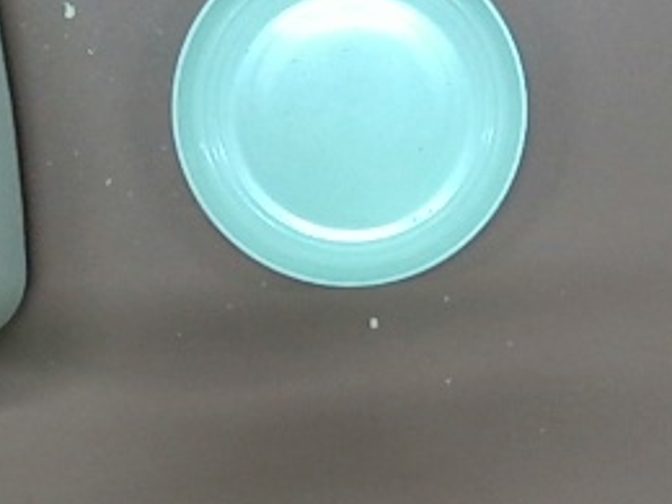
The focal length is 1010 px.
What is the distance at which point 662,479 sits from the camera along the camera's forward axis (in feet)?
2.042

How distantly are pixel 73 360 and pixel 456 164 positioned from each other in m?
0.260

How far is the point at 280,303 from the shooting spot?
1.995ft

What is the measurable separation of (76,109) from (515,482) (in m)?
0.350

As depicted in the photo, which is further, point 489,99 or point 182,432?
point 182,432

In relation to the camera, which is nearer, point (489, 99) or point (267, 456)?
point (489, 99)

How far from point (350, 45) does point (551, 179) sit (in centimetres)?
14.3

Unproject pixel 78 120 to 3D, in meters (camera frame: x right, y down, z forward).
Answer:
(-0.150, -0.077, 0.591)

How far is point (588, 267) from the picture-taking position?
0.598m

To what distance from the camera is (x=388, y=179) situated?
1.918 ft

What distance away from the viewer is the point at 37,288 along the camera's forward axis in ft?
2.001

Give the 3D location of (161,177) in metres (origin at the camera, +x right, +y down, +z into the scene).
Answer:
(-0.102, -0.045, 0.596)

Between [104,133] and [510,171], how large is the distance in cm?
23.7

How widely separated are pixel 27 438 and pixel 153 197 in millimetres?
171

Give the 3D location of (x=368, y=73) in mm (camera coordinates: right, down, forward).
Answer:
(19, -103, 574)

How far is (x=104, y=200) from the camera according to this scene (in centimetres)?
59.9

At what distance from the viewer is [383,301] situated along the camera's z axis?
606 mm

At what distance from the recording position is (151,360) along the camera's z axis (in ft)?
2.024

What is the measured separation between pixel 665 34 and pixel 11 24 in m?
0.379

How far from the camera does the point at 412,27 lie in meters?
0.567
